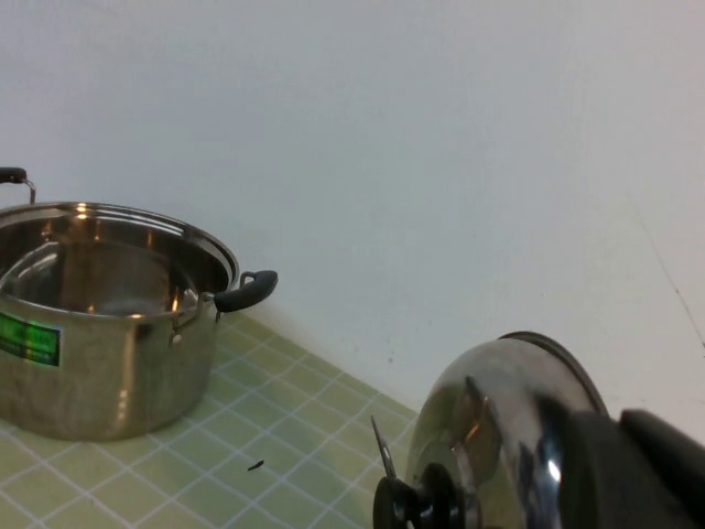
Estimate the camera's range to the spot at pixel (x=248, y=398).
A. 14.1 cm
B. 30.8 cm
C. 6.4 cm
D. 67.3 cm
D
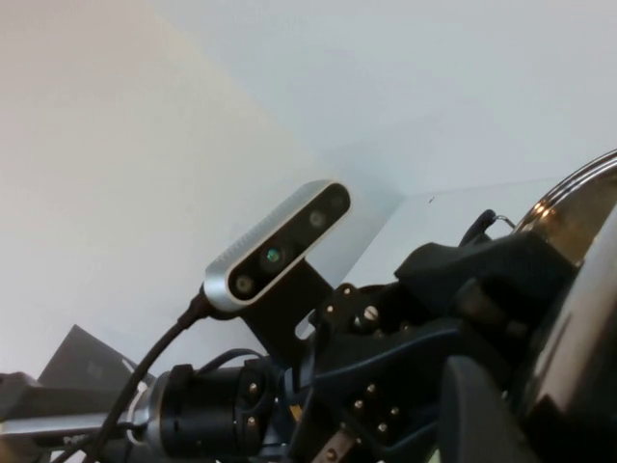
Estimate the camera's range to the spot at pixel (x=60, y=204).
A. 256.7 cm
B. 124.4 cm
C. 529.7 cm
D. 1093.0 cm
B
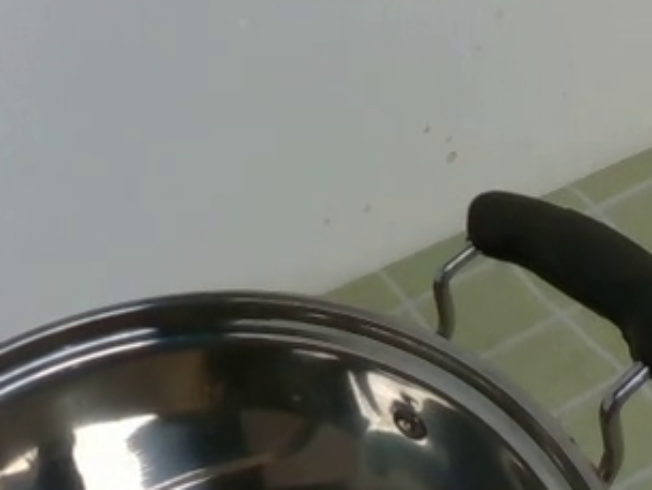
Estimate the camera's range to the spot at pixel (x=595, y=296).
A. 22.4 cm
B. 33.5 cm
B
